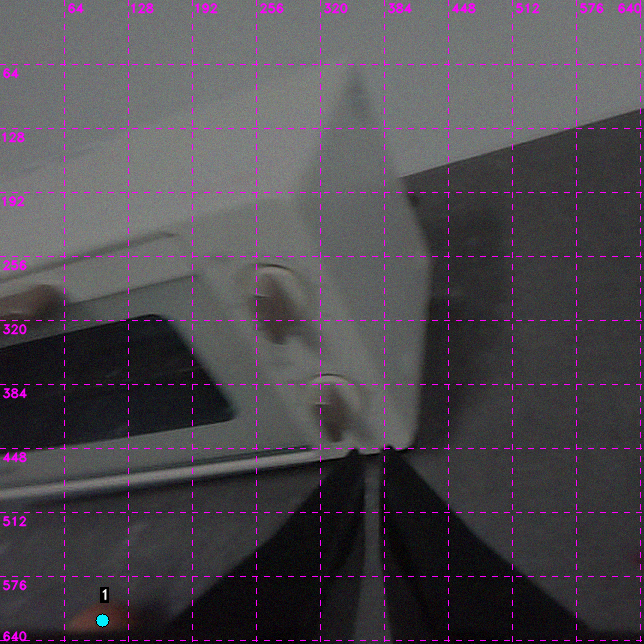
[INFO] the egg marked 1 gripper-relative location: 14.6 cm to the left; 20.1 cm down; 14.6 cm forward
